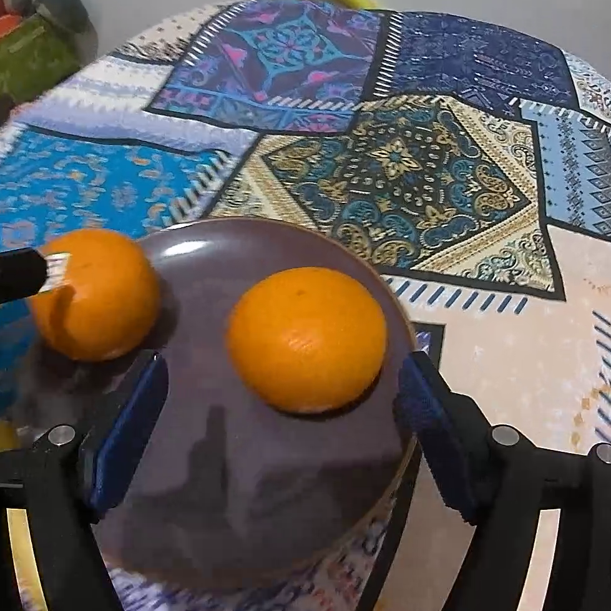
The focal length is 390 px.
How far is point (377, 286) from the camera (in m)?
0.18
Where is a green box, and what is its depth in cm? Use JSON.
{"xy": [4, 68], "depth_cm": 94.5}
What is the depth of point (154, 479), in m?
0.14
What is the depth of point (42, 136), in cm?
33.5
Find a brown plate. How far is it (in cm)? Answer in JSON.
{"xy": [229, 249], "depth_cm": 22.0}
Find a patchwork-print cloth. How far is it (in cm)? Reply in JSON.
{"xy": [417, 174], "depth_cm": 25.2}
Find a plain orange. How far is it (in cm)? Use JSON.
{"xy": [306, 339], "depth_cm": 13.6}
